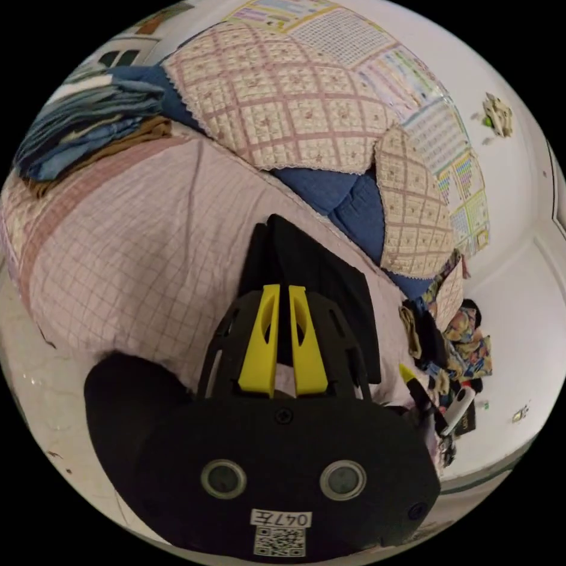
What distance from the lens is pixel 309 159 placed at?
0.702 m

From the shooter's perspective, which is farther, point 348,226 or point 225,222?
point 348,226

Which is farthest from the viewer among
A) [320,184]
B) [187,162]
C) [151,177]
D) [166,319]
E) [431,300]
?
[431,300]

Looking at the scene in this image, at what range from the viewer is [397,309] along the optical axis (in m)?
1.051

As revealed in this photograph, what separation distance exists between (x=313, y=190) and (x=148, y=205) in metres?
0.797

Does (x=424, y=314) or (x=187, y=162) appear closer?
(x=187, y=162)

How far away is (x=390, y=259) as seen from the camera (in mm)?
1117

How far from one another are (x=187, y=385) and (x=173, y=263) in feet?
0.688

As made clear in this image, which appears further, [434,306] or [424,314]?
[434,306]

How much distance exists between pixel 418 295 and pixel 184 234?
1965 millimetres

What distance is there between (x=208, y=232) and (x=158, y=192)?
17.7 cm

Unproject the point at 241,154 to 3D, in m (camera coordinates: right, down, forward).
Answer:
(-0.202, -0.614, 0.668)

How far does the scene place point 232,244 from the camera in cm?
38.5

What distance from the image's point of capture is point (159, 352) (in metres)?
0.200

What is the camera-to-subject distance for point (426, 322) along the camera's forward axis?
0.987 meters

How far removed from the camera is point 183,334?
0.767 ft

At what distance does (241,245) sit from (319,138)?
0.729m

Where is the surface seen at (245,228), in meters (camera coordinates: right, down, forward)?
(-0.102, -0.148, 0.445)

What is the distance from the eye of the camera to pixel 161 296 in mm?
236

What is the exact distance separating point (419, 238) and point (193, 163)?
1.502 meters

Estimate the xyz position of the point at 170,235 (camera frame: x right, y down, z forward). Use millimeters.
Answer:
(-227, -97, 292)

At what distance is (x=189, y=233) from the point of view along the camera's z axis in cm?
32.3

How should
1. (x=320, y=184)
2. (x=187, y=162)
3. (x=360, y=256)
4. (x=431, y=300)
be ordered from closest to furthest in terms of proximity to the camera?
(x=187, y=162), (x=320, y=184), (x=360, y=256), (x=431, y=300)
